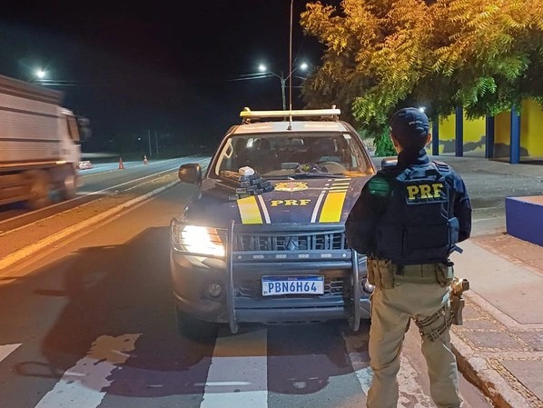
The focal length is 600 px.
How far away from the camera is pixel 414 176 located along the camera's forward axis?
3014mm

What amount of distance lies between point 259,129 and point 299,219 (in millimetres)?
2180

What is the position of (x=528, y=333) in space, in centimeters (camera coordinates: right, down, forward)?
(205, 104, 470)

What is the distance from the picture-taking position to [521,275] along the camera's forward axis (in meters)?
6.44

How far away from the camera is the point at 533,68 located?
10.4 m

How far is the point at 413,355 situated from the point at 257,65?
4397 cm

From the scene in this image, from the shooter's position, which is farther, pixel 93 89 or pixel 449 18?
pixel 93 89

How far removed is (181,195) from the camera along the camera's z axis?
16.9 meters

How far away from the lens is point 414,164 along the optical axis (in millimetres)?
3087

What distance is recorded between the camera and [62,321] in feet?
19.1

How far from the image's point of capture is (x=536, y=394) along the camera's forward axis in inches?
144

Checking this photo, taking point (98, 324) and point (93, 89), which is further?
point (93, 89)

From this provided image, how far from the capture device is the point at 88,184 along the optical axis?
23103 millimetres

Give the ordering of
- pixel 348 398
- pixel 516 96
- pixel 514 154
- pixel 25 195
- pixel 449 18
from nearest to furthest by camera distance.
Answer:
pixel 348 398, pixel 449 18, pixel 516 96, pixel 25 195, pixel 514 154

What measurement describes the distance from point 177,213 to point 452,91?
20.1 feet

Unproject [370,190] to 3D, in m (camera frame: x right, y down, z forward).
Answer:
(0.50, -0.07, 3.05)

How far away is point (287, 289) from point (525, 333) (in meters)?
1.98

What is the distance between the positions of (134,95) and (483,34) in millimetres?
75131

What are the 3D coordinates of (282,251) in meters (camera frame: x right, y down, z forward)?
(0.08, 0.35, 4.40)

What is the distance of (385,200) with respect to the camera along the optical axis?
3.01 meters

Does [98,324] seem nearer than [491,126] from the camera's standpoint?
Yes

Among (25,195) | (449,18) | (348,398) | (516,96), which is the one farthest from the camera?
(25,195)

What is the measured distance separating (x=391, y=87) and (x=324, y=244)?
242 inches
